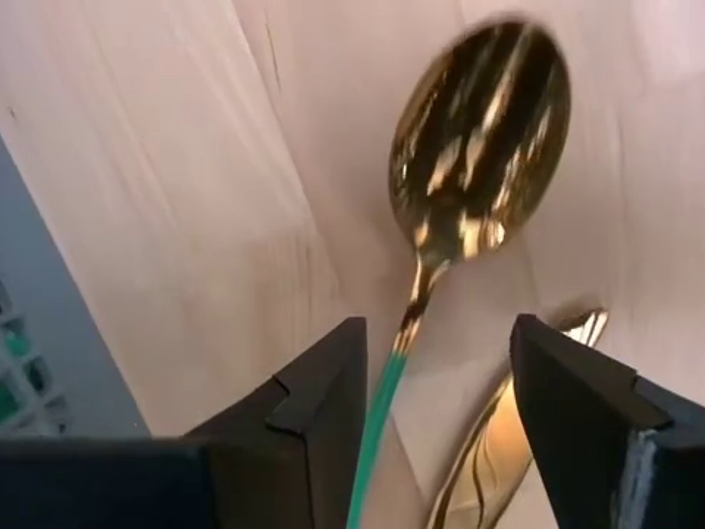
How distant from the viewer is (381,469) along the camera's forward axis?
0.472 feet

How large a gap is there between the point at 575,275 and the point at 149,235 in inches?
4.46

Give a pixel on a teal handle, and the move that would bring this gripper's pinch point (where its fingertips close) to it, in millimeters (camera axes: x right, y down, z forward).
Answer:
(389, 384), offset (-9, 14, 23)

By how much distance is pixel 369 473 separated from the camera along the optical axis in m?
0.143

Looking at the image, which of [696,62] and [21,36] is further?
[21,36]

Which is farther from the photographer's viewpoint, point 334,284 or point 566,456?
point 334,284

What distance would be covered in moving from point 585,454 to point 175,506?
0.061 m

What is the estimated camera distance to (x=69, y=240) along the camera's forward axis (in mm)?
143

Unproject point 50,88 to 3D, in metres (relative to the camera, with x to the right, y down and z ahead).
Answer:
(-0.078, -0.046, 0.130)

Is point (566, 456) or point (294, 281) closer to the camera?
point (566, 456)

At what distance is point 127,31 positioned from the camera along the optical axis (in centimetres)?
12.1

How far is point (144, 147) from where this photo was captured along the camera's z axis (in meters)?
0.129

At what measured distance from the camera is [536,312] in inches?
4.70

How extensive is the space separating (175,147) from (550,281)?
10.1 centimetres

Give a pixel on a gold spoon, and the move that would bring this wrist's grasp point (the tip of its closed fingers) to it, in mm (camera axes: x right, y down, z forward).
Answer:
(483, 125), offset (8, -46, -12)

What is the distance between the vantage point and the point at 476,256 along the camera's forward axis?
11.8 centimetres

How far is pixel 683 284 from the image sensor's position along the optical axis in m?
0.109

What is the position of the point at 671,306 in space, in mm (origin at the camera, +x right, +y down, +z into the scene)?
(78, 10, 111)

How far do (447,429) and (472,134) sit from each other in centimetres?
8.3
